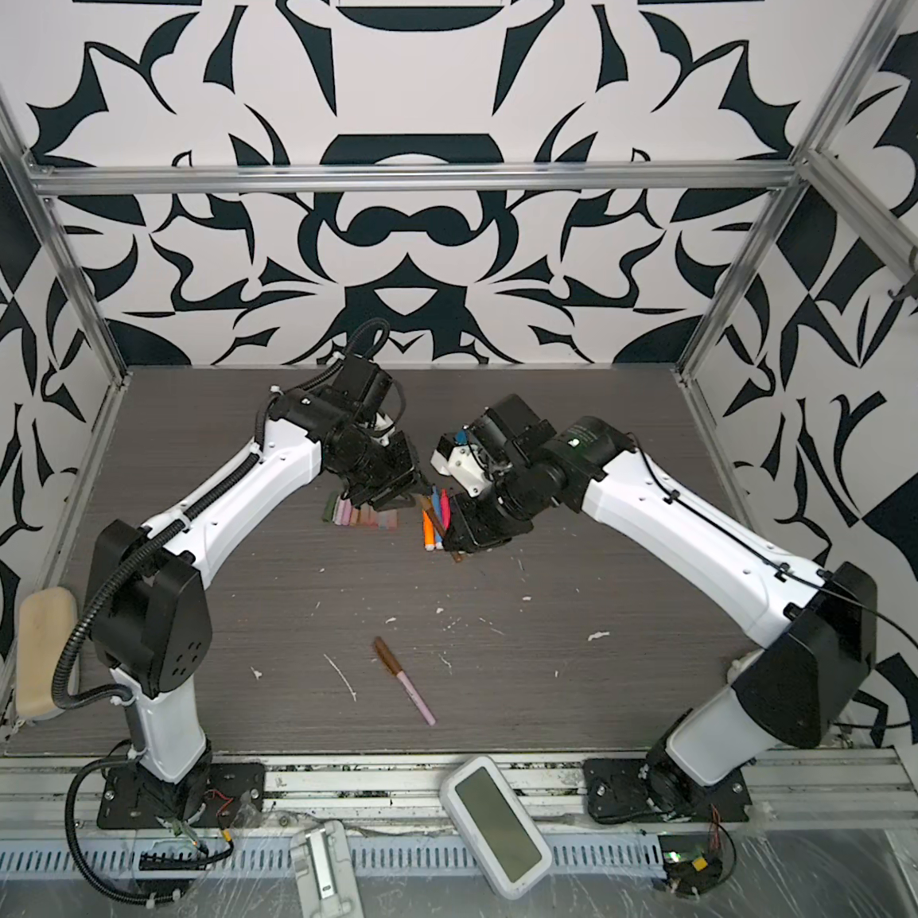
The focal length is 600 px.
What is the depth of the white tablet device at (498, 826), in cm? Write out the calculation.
Endpoints: (468, 845), (528, 808)
True size ≈ 8.1 cm
Apparent size = sqrt((528 - 468)^2 + (845 - 808)^2) = 70 px
Distance from the camera = focal length * true size / apparent size = 600 * 8.1 / 70 = 69.4 cm
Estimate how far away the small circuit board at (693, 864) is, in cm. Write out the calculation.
Endpoints: (663, 864), (723, 864)
True size ≈ 7.0 cm
Apparent size = 723 - 663 = 60 px
Distance from the camera = focal length * true size / apparent size = 600 * 7.0 / 60 = 70.0 cm
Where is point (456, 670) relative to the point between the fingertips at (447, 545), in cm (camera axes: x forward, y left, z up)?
7.5, -2.1, -19.2
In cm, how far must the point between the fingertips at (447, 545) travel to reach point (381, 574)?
21.3
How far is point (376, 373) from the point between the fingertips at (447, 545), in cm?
24.7
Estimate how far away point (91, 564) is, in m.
0.486
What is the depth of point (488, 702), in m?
0.824
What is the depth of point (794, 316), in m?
0.972
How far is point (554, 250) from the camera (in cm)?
107.8
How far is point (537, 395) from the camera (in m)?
1.248
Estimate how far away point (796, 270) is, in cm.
97.8
